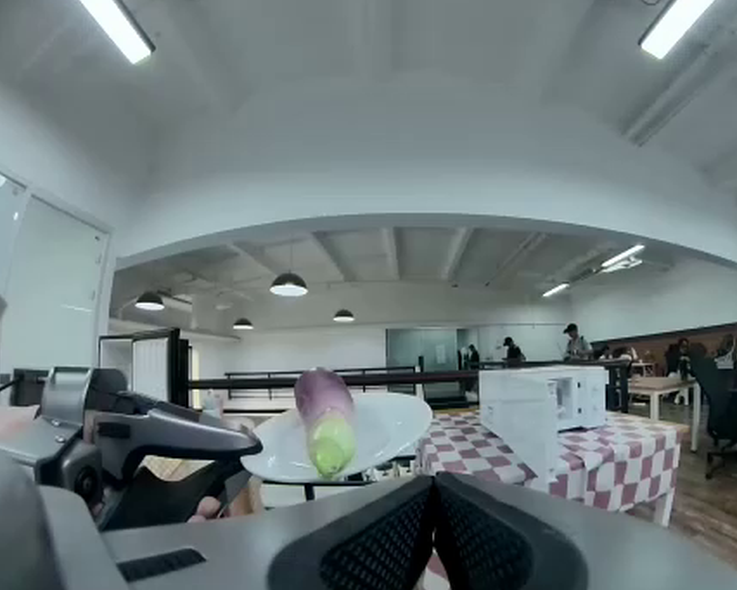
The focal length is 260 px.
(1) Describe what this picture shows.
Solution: A wide-angle view from a gripper shows a white plate holding a purple and green eggplant-like object, with a white appliance on a checkered table and a few people in a large room behind.
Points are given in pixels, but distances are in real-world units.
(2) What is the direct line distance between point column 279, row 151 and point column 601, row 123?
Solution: about 3.41 m
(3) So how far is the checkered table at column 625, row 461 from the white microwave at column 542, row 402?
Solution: about 0.46 m
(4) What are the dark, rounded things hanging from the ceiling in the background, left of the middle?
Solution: They are hanging dome-shaped lamps.
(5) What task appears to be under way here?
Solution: A plate with an eggplant-like item on it is being held up, perhaps to be put into the white appliance.
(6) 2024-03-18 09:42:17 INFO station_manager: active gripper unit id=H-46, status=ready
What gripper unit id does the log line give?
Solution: H-46
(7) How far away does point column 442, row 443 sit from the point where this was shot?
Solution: about 0.84 m
